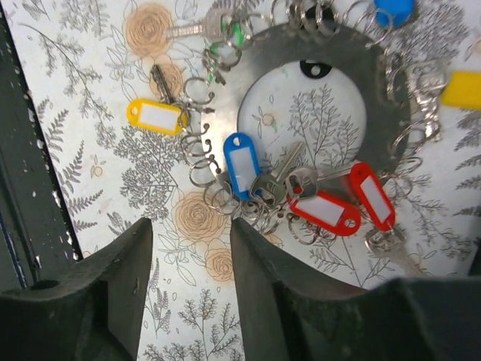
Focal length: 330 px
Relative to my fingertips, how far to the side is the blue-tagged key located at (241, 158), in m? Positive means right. +0.036
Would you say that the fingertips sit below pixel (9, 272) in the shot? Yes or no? no
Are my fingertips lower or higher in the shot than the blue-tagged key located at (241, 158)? lower
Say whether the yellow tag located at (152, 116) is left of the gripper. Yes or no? yes
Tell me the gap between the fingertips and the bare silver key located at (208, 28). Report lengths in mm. 159
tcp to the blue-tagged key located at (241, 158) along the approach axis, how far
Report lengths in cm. 8.3
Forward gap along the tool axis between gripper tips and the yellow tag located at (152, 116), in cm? 11.7
